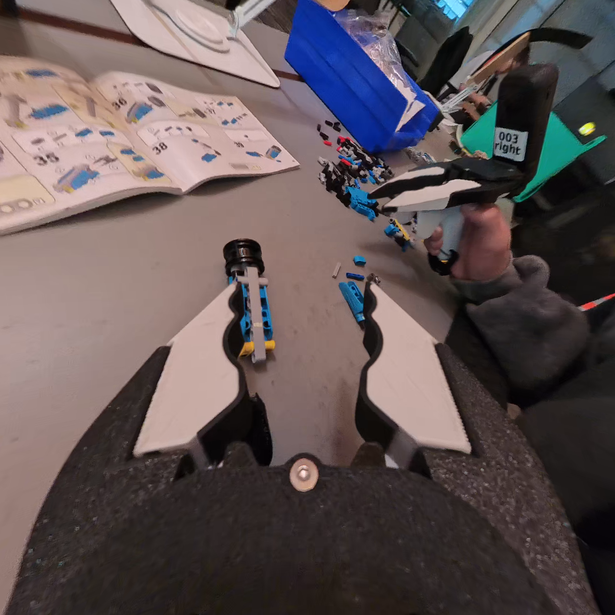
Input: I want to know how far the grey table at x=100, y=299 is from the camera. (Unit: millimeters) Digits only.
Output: 157
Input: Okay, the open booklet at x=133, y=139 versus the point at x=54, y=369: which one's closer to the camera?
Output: point at x=54, y=369
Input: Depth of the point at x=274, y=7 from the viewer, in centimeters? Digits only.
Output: 276.3
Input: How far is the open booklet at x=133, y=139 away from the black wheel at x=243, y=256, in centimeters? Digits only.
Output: 14.6
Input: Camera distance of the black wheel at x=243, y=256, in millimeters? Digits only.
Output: 194
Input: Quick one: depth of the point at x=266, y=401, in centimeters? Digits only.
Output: 18.1
